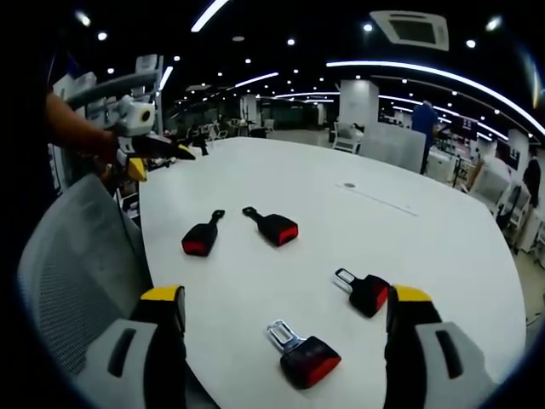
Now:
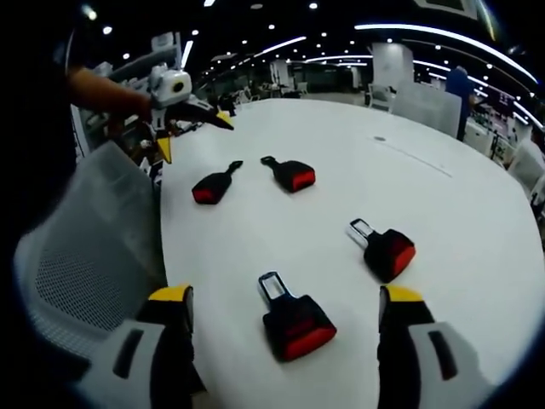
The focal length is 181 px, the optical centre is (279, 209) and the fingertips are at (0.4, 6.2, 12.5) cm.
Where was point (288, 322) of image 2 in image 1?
[303, 357]
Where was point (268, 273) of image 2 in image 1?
[275, 323]
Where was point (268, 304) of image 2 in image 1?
[280, 348]
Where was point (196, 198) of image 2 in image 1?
[186, 249]
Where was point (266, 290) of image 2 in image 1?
[276, 337]
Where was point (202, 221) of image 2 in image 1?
[196, 273]
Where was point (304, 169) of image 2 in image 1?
[287, 223]
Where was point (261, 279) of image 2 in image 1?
[269, 328]
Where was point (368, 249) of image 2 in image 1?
[352, 293]
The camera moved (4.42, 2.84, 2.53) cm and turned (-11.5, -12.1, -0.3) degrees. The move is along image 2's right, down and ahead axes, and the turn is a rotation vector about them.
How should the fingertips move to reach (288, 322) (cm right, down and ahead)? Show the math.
Same point in image 1: (303, 357)
Lens distortion: too large to triangulate
Depth ≈ 11.5 cm
Right of the camera ≈ 0.7 cm
Down from the camera ≈ 8.4 cm
From the fingertips = (right, down, depth) - fingertips = (0.7, 8.4, 11.5) - (0.4, 6.2, 12.5) = (0.3, 2.2, -1.0) cm
Is that point where the fingertips would close? no
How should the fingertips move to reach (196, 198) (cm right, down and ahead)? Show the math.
Same point in image 1: (186, 249)
Lens distortion: too large to triangulate
Depth ≈ 29.3 cm
Right of the camera ≈ -14.5 cm
Down from the camera ≈ -2.0 cm
From the fingertips = (right, down, depth) - fingertips = (-14.5, -2.0, 29.3) - (0.4, 6.2, 12.5) = (-14.9, -8.2, 16.8) cm
Is that point where the fingertips would close? no
